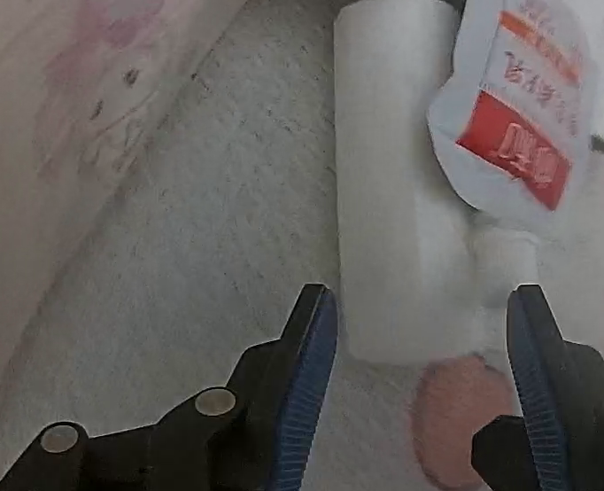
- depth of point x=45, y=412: 5.0 inches.
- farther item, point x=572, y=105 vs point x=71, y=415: Point x=572, y=105.
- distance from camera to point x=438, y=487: 7.4 inches.
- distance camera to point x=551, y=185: 5.9 inches.
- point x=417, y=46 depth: 5.4 inches.
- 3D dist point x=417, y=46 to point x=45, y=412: 5.5 inches.
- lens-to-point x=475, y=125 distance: 5.3 inches.
